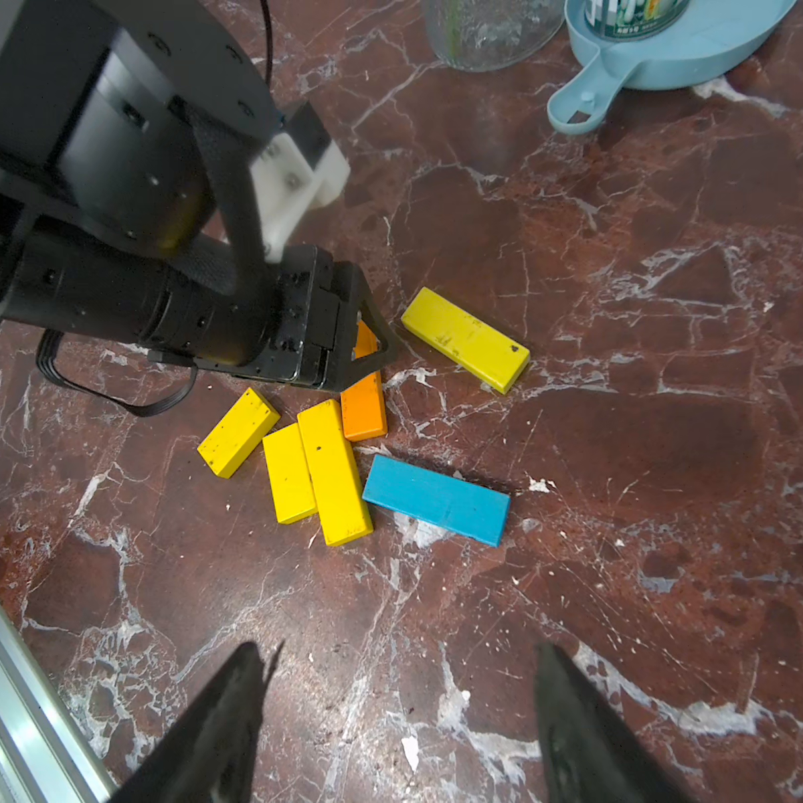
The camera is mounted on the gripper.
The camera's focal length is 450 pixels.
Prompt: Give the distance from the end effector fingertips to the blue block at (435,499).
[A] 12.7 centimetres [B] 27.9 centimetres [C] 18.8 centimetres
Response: C

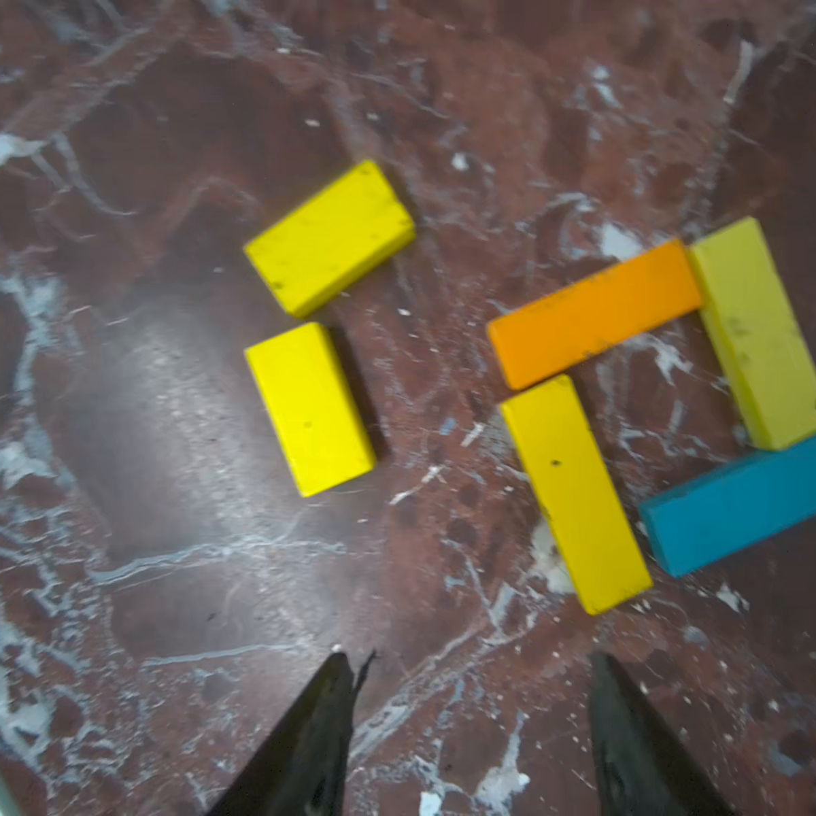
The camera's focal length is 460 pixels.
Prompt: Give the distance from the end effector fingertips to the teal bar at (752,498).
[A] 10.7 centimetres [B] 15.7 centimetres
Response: B

